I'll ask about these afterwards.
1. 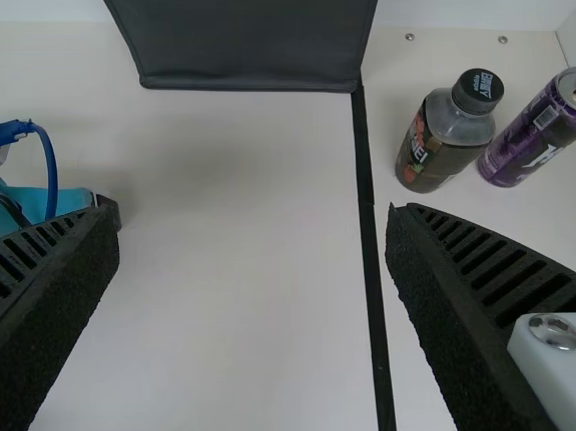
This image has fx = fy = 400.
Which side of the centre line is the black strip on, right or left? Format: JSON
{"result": "right"}
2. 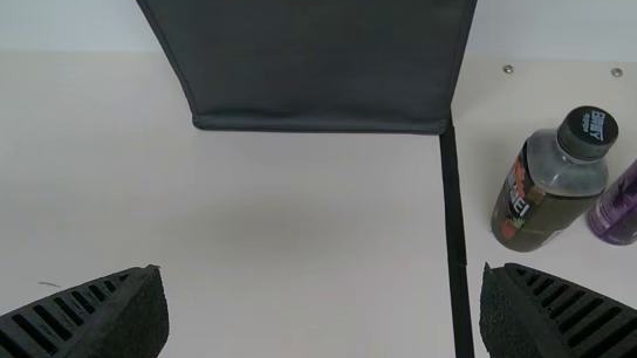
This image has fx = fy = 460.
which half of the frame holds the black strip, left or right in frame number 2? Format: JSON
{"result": "right"}
